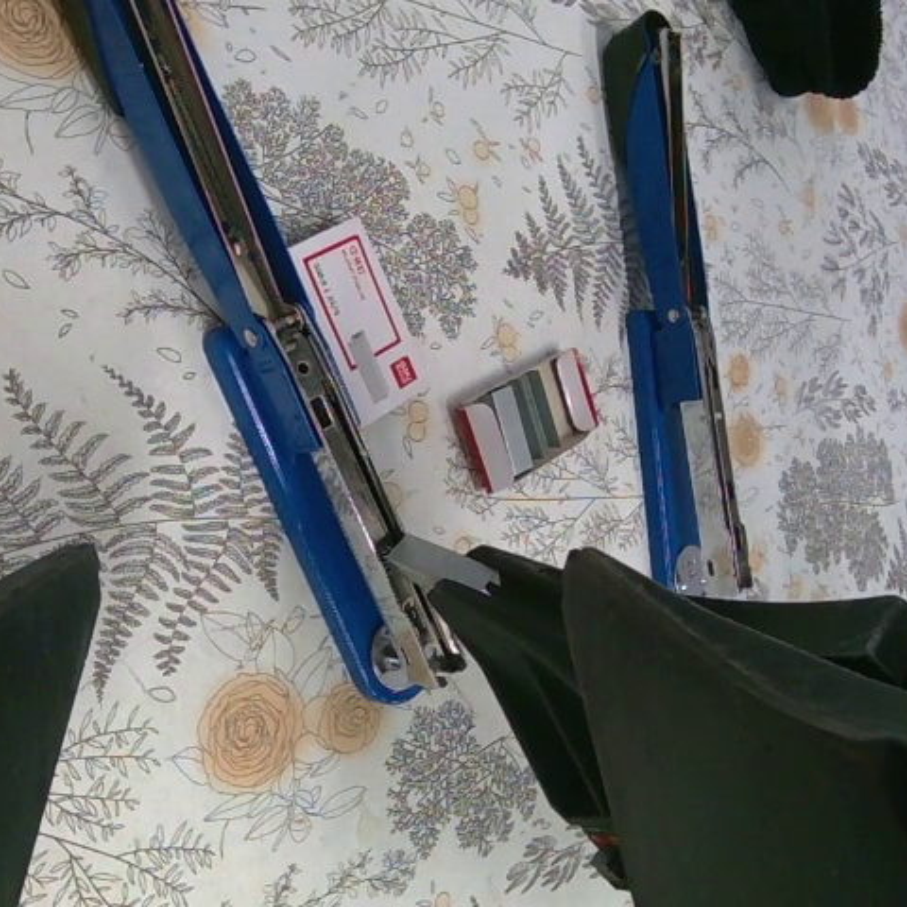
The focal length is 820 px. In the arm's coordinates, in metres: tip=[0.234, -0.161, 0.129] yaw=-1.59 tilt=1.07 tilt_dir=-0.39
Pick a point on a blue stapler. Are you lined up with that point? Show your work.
Blue stapler: at (371, 565)
Spot straight below the gripper: (115, 551)
Offset right in the image ~ 0.080 m
Offset up in the image ~ -0.004 m
Image right, in the arm's axes = (cos(yaw), sin(yaw)) = (cos(-1.59), sin(-1.59)) = (-0.019, -1.000)
Image up, in the arm's axes = (-sin(yaw), cos(yaw)) = (1.000, -0.019)
Move = offset right * image right + offset up * image up = 0.080 * (-0.019, -1.000) + (-0.004) * (1.000, -0.019) = (-0.006, -0.080) m
New position = tip + move = (0.234, -0.161) + (-0.006, -0.080) = (0.228, -0.241) m
Distance to move = sqrt((-0.006)**2 + (-0.080)**2) = 0.080 m
Lined up (within 0.02 m)? 0.080 >= 0.02, so no
